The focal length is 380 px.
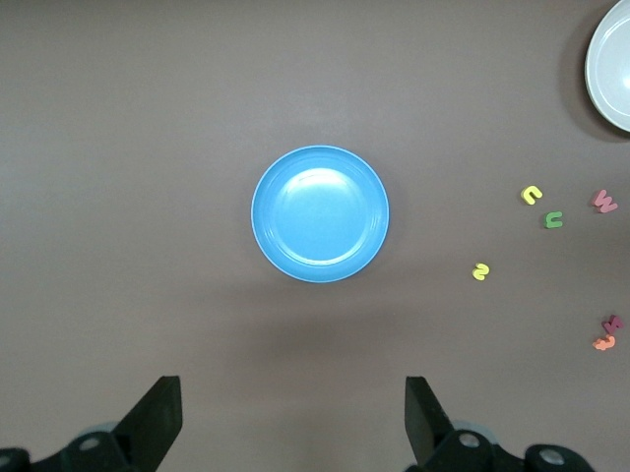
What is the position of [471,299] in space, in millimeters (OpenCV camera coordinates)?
(235, 91, 585)

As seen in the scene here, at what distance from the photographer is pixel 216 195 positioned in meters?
0.566

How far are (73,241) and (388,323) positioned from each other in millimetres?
498

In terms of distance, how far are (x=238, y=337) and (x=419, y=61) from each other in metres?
0.491

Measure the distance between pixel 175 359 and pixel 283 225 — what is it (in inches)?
10.83

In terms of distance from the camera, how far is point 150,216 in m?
0.571

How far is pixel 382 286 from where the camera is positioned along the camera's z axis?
0.583 m

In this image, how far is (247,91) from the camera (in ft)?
1.795

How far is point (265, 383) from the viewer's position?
604mm

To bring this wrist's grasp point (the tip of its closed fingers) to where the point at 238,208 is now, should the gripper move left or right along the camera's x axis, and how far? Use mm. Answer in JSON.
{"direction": "left", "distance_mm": 108}

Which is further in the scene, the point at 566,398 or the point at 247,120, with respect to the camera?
the point at 566,398

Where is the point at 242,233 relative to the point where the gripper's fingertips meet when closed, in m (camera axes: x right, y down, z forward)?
(-0.103, -0.072, 0.409)

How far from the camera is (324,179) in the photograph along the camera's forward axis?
0.556m

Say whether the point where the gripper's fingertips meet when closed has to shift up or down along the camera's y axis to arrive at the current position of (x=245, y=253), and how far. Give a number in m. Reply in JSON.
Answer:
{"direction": "up", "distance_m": 0.043}

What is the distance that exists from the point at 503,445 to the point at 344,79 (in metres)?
0.629

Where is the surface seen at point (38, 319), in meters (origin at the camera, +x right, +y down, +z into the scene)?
(-0.437, 0.124, 0.592)

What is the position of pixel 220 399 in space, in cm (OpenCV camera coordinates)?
(-15.5, 25.5, 60.8)

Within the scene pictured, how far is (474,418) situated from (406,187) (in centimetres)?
38.9

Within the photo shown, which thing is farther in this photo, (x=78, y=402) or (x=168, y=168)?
(x=78, y=402)

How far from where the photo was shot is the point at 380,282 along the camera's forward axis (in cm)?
58.2

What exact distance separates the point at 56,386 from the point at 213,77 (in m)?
0.545

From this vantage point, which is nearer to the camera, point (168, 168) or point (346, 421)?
point (168, 168)

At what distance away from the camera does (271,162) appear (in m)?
0.560

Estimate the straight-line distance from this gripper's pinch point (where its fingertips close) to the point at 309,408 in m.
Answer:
0.491

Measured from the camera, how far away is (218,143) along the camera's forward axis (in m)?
0.557
